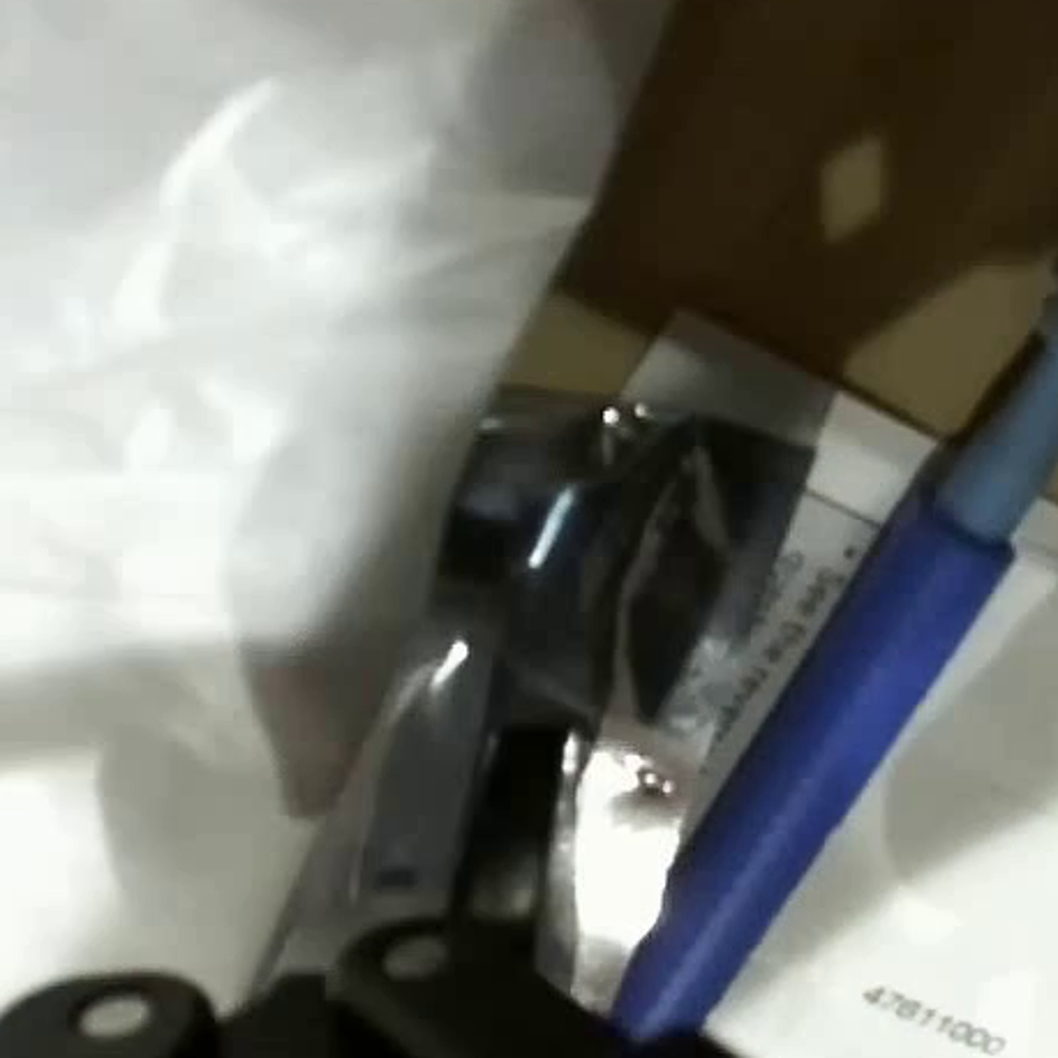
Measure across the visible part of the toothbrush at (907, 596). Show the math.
Real size ≈ 1.3 cm
Endpoints: (858, 563), (967, 636)
Size in the image = √((967 - 858)² + (636 - 563)²) = 131 px
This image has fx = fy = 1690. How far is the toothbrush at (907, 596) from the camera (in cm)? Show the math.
Distance from the camera = focal length · real size / size in the image = 1690 · 1.3 / 131 = 16.8 cm
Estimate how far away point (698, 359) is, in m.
0.158
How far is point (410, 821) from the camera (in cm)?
17.0
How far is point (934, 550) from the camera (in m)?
0.165
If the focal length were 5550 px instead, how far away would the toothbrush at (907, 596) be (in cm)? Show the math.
Distance from the camera = focal length · real size / size in the image = 5550 · 1.3 / 131 = 55.1 cm
